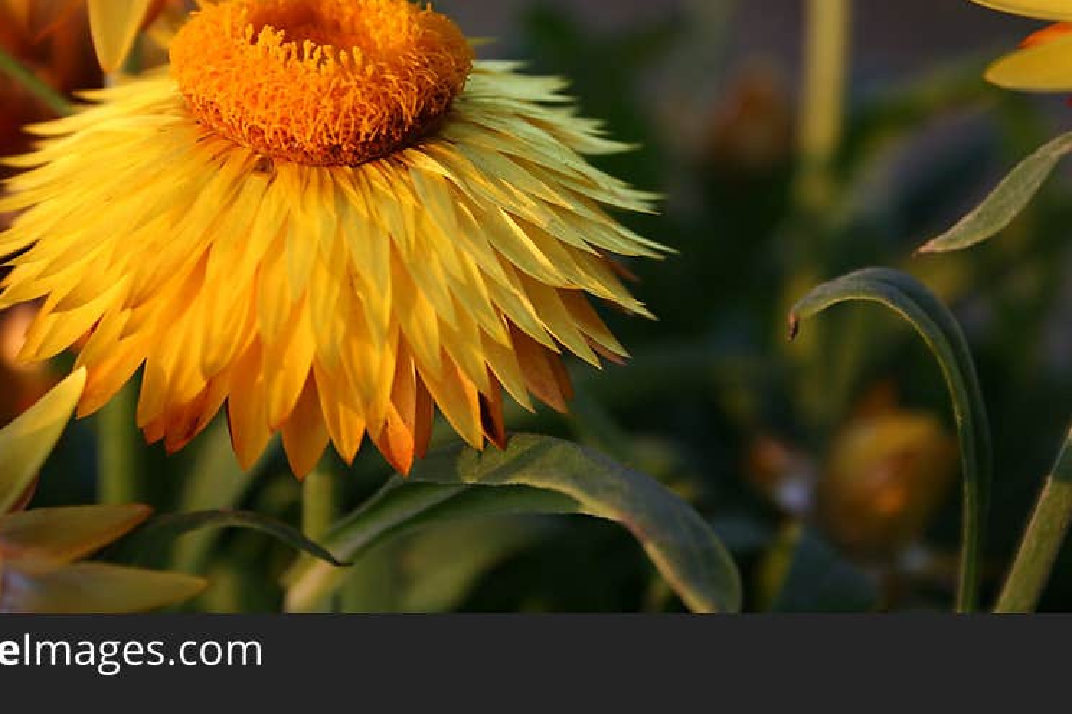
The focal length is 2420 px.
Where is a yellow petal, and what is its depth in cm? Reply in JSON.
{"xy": [101, 589], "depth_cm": 16.1}
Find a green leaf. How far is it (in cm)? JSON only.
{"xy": [533, 491], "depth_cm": 17.9}
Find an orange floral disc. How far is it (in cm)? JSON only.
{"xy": [320, 71], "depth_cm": 17.8}
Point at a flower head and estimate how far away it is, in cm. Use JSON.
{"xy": [323, 231], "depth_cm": 17.3}
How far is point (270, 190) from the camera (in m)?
0.177
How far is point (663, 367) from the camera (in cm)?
26.3
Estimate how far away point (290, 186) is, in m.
0.178
